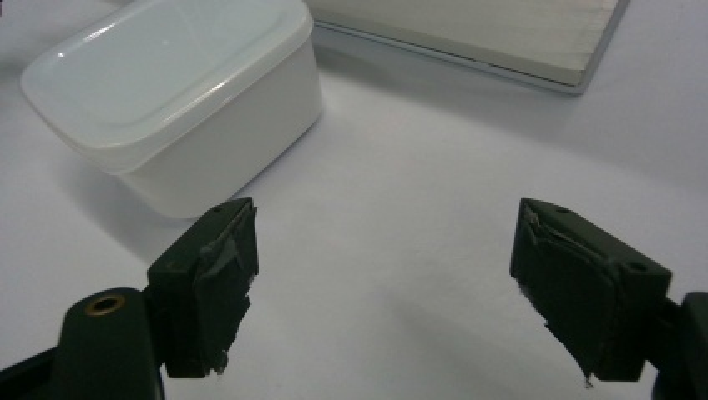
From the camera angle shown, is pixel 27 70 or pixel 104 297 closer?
pixel 104 297

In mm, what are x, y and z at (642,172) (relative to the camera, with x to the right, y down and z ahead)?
(141, -13, 176)

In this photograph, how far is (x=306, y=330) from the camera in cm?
15.4

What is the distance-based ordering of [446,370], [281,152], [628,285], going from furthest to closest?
1. [281,152]
2. [446,370]
3. [628,285]

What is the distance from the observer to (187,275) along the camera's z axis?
0.211ft

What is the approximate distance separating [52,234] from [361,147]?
179 mm

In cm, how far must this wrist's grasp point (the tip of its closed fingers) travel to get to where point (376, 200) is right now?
7.5

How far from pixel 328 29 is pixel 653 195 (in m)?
0.235

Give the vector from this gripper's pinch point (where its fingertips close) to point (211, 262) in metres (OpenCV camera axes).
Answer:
(-0.037, 0.006, -0.042)

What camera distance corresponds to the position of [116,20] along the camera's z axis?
7.62 inches

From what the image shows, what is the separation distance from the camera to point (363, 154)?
20.6 centimetres

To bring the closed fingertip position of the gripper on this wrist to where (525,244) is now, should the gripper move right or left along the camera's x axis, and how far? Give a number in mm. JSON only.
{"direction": "right", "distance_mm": 33}

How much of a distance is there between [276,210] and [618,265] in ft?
0.508

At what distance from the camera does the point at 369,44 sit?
265 millimetres

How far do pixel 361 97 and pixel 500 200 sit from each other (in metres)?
0.109

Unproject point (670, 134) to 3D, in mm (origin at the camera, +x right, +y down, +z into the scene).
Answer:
(165, -34, 187)

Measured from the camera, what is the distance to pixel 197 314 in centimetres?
6.6

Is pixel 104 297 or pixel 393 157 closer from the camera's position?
pixel 104 297

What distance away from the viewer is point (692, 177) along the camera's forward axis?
17.1cm

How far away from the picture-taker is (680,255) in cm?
15.2

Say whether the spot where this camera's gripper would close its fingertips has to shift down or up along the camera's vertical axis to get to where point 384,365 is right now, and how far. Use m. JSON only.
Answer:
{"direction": "down", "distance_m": 0.059}

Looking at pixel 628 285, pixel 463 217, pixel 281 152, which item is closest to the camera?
pixel 628 285

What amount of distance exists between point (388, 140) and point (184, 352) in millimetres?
163

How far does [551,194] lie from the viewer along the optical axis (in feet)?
0.578

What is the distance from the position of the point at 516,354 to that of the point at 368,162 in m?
0.116

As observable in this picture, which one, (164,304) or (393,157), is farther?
(393,157)

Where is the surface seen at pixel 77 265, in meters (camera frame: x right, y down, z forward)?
(-0.144, 0.035, 0.188)
